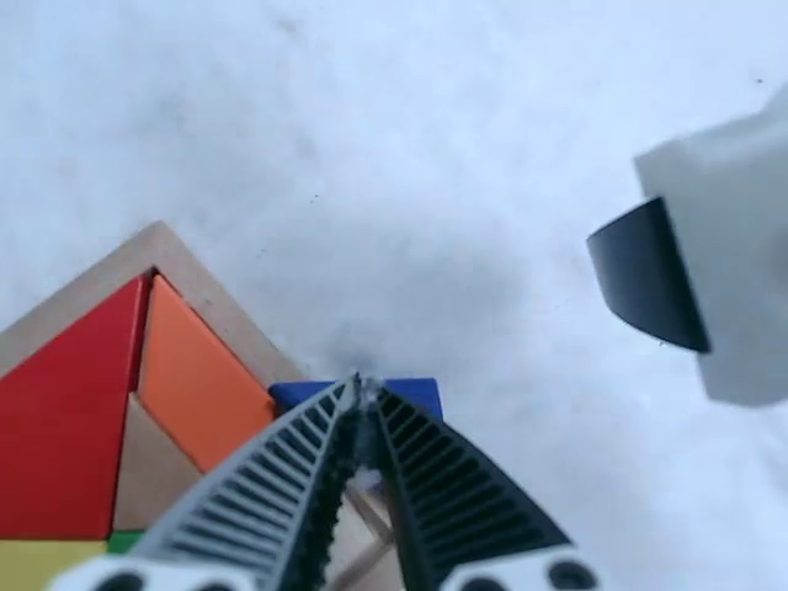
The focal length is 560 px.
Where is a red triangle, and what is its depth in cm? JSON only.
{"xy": [62, 399], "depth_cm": 13.5}
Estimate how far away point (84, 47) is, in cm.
15.5
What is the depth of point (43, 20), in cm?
15.4
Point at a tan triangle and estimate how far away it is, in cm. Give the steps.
Location: (156, 473)
Edge pixels: (121, 462), (198, 471)
Span in the image = √((198 - 121)² + (471 - 462)²) = 78 px
Real span ≈ 1.8 cm
Depth = focal length · real span / span in the image = 560 · 1.8 / 78 = 12.9 cm
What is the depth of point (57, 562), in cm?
12.8
